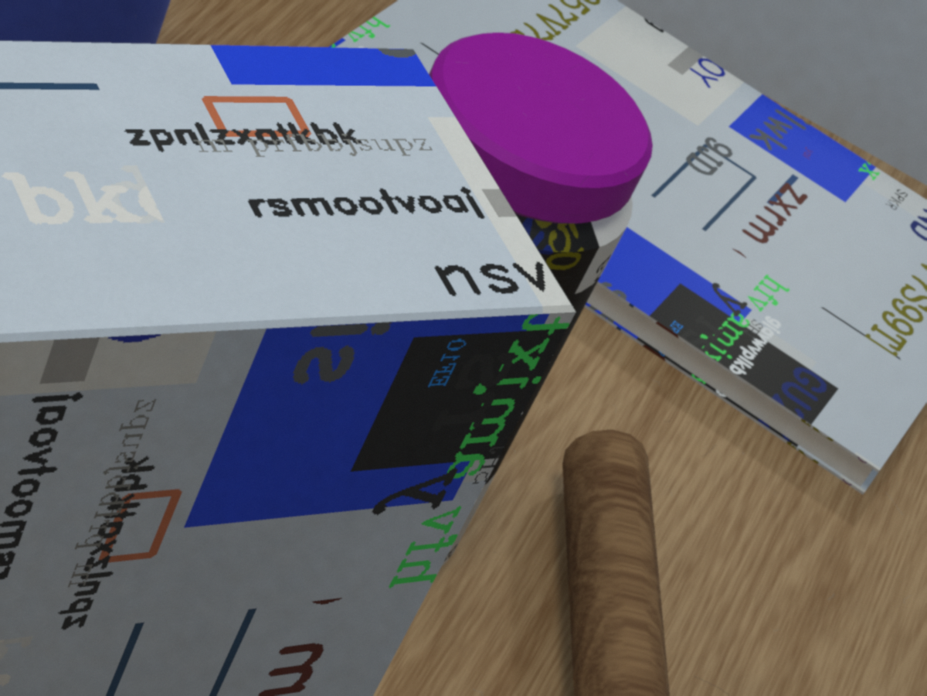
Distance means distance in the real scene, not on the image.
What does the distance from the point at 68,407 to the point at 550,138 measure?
0.243 meters

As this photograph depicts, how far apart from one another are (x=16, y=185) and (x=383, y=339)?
5.6 centimetres

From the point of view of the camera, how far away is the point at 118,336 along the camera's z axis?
310 mm

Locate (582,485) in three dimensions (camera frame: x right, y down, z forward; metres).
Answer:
(0.033, 0.039, 0.655)

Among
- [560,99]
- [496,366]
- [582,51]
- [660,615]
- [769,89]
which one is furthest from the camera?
[769,89]

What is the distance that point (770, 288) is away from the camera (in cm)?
77.2

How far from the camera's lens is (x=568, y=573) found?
0.644m

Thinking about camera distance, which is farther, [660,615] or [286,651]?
[660,615]

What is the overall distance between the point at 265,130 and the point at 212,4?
45.5cm

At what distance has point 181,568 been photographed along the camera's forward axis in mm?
355

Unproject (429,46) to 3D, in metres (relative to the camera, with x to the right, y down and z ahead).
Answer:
(-0.012, -0.104, 0.804)

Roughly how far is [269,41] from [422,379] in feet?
1.522

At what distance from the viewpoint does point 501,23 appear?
2.729 feet

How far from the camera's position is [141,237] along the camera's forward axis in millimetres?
325

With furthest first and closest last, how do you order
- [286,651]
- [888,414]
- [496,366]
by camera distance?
[888,414] → [286,651] → [496,366]

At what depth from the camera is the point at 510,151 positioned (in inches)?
20.90

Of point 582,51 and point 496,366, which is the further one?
point 582,51

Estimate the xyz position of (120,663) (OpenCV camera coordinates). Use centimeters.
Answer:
(-5.4, 5.0, 36.7)

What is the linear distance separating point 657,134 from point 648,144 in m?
0.264

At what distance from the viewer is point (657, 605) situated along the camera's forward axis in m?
0.624

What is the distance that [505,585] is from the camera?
0.643 metres

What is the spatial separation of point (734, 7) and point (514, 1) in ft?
0.538

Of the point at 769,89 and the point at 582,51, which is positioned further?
the point at 769,89
